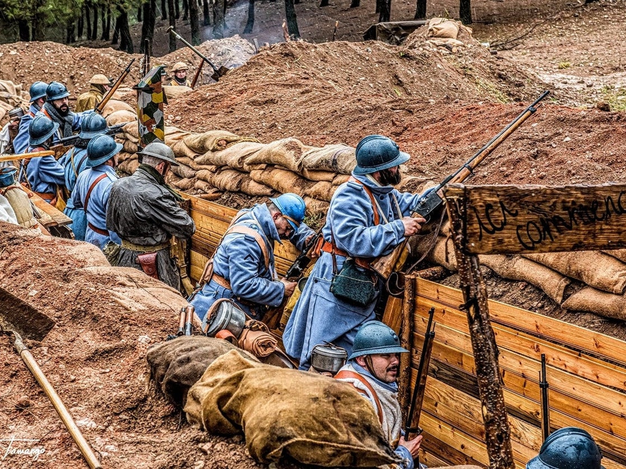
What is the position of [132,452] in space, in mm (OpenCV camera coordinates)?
(-775, 939, 3015)

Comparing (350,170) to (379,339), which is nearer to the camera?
(379,339)

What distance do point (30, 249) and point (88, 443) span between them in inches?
122

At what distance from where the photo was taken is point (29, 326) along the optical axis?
4219 mm

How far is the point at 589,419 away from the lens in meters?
3.23

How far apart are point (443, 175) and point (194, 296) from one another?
80.4 inches

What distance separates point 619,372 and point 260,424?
1612 mm

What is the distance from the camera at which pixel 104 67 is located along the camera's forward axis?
787 inches

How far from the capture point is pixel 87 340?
4.23m

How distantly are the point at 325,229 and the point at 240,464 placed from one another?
1.85 metres

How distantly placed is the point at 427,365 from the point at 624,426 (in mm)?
1013

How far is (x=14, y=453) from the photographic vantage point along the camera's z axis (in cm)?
298

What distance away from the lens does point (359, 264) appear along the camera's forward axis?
13.6 feet

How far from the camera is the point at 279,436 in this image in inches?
99.0

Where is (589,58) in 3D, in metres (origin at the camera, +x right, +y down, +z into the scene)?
(6.31, -4.02, 15.89)

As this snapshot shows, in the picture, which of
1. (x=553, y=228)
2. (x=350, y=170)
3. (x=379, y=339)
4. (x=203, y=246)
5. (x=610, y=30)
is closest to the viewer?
(x=553, y=228)

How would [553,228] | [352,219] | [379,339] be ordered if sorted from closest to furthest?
[553,228]
[379,339]
[352,219]

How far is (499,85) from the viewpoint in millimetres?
12328

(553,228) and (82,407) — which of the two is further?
(82,407)

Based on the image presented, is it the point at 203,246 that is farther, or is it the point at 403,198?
the point at 203,246

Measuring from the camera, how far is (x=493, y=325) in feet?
12.1

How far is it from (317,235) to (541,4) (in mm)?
21974

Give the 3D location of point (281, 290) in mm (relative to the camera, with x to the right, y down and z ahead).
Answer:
(-208, 367, 4619)
